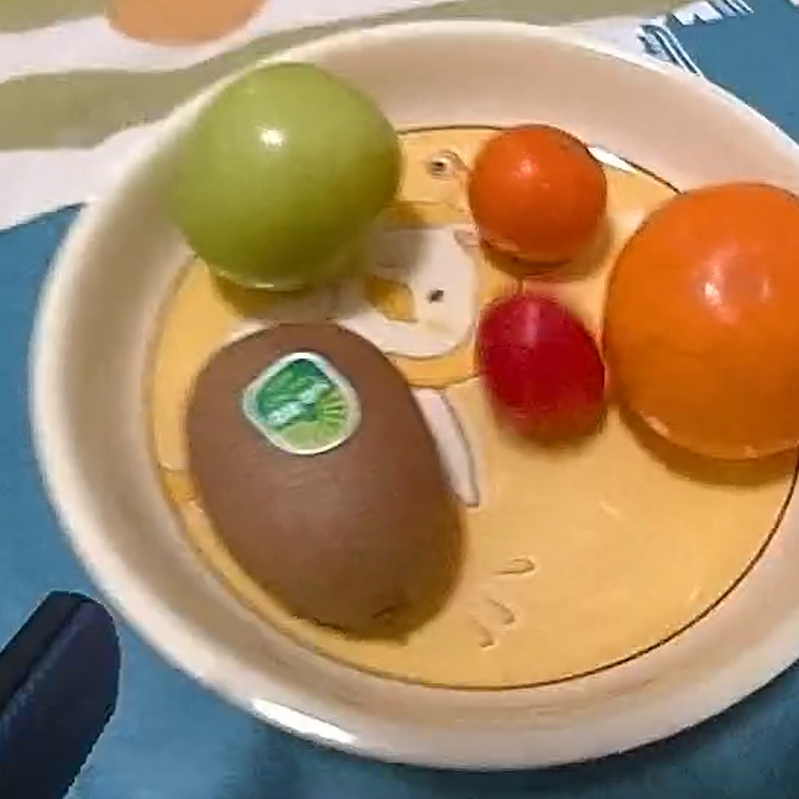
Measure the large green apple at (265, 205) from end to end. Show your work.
Physical span ≈ 5.5 cm
Edge pixels: (231, 284), (325, 69)
Span in pixels = √((325 − 231)² + (284 − 69)²) = 235 px
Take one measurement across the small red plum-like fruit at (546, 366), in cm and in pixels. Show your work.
Physical span ≈ 2.6 cm
Edge pixels: (488, 392), (597, 344)
Span in pixels = √((597 − 488)² + (392 − 344)²) = 119 px
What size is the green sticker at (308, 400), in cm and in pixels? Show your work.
Physical span ≈ 1.8 cm
Edge pixels: (268, 441), (337, 373)
Span in pixels = √((337 − 268)² + (441 − 373)²) = 97 px
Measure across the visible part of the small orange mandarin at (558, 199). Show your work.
Physical span ≈ 3.5 cm
Edge pixels: (467, 199), (608, 199)
Span in pixels = 608 − 467 = 141 px
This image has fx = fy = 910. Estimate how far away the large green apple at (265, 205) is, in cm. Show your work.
Depth = focal length × physical span / span in pixels = 910 × 5.5 / 235 = 21.3 cm
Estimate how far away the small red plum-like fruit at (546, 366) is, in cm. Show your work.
Depth = focal length × physical span / span in pixels = 910 × 2.6 / 119 = 19.9 cm
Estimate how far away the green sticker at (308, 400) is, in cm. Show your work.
Depth = focal length × physical span / span in pixels = 910 × 1.8 / 97 = 16.9 cm
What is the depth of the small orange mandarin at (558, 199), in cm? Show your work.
Depth = focal length × physical span / span in pixels = 910 × 3.5 / 141 = 22.6 cm
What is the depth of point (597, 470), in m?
0.205
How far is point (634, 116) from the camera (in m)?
0.252
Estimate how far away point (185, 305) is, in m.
0.221
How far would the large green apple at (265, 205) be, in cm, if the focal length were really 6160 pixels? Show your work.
Depth = focal length × physical span / span in pixels = 6160 × 5.5 / 235 = 144.2 cm
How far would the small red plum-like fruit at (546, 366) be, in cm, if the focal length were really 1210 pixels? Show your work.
Depth = focal length × physical span / span in pixels = 1210 × 2.6 / 119 = 26.4 cm
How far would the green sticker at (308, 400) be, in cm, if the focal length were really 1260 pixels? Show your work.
Depth = focal length × physical span / span in pixels = 1260 × 1.8 / 97 = 23.4 cm
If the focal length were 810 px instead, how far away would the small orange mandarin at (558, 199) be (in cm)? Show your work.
Depth = focal length × physical span / span in pixels = 810 × 3.5 / 141 = 20.1 cm
